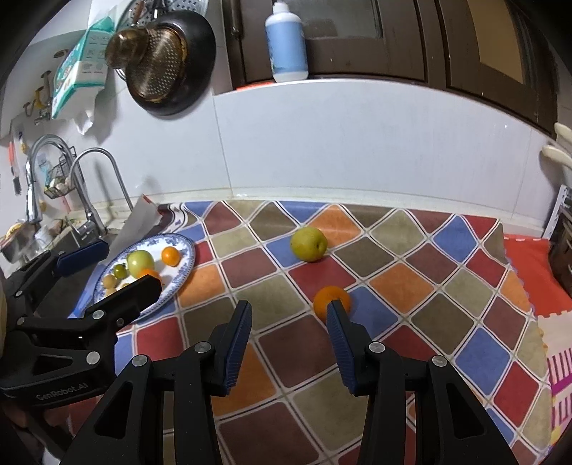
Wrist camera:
The estimated depth of the surface at 189,356 from the camera is 7 cm.
Between the surface at 447,357 and the surface at 439,203, the nearer to the camera turns out to be the surface at 447,357.
Between the surface at 448,174 and the surface at 454,127, the distance is 8 cm.
The vector from the surface at 181,361 to the surface at 447,357 has a length of 24 cm.
Measured from the camera, the surface at 291,219 is 37 cm away.
The distance from the camera to the surface at 181,361 is 7 cm.
